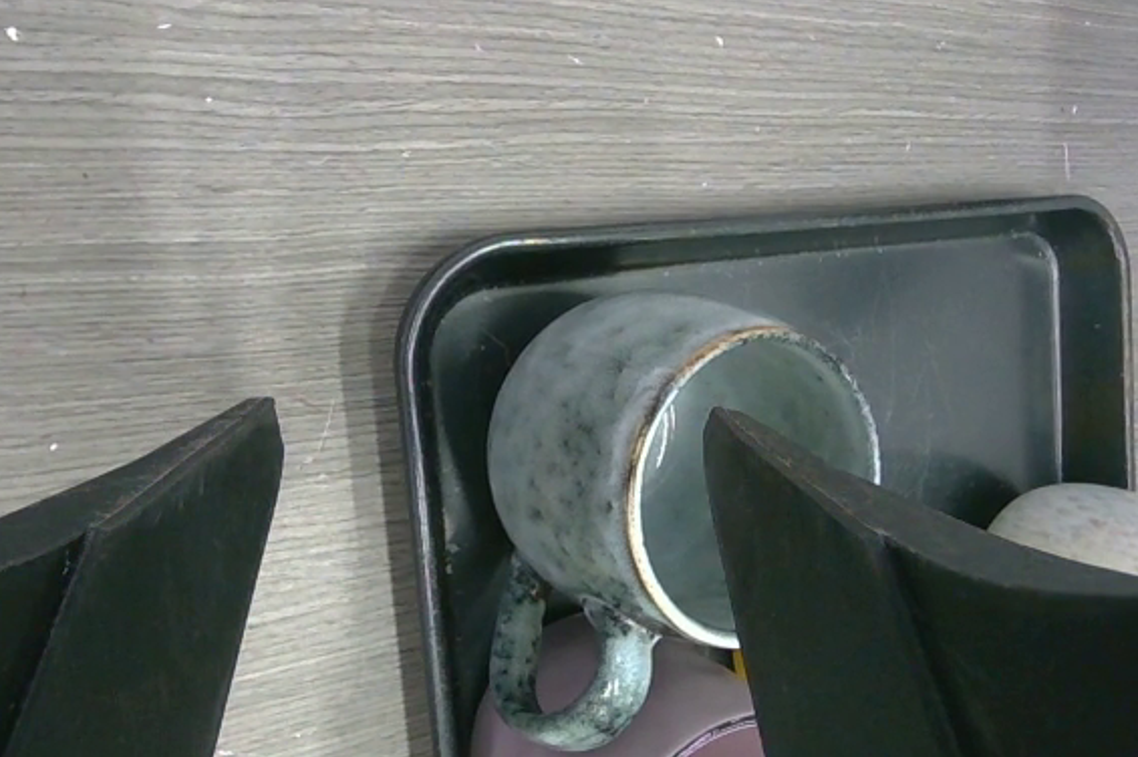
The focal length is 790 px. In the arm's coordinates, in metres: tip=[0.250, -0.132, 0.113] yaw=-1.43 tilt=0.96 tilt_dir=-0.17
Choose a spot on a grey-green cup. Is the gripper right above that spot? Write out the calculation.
Grey-green cup: pixel (607, 401)
Where the gripper would land: (360, 385)
Error right in the picture ~ 0.039 m
Error up in the picture ~ 0.000 m
Picture right, in the arm's axes = (cos(yaw), sin(yaw)) = (cos(-1.43), sin(-1.43)) = (0.140, -0.990)
Picture up, in the arm's axes = (-sin(yaw), cos(yaw)) = (0.990, 0.140)
Move = error right * picture right + error up * picture up = 0.039 * (0.140, -0.990) + 0.000 * (0.990, 0.140) = (0.005, -0.039) m
Goal = tip + move = (0.250, -0.132) + (0.005, -0.039) = (0.255, -0.171) m
Distance to move = sqrt(0.005**2 + (-0.039)**2) = 0.039 m
Lined up (within 0.02 m)? 0.039 >= 0.02, so no
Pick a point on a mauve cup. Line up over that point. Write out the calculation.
Mauve cup: pixel (687, 753)
Where the gripper would land: (360, 385)
Error right in the picture ~ 0.059 m
Error up in the picture ~ -0.084 m
Picture right, in the arm's axes = (cos(yaw), sin(yaw)) = (cos(-1.43), sin(-1.43)) = (0.140, -0.990)
Picture up, in the arm's axes = (-sin(yaw), cos(yaw)) = (0.990, 0.140)
Move = error right * picture right + error up * picture up = 0.059 * (0.140, -0.990) + (-0.084) * (0.990, 0.140) = (-0.075, -0.070) m
Goal = tip + move = (0.250, -0.132) + (-0.075, -0.070) = (0.175, -0.202) m
Distance to move = sqrt((-0.075)**2 + (-0.070)**2) = 0.103 m
Lined up already (within 0.02 m)? 0.103 >= 0.02, so no
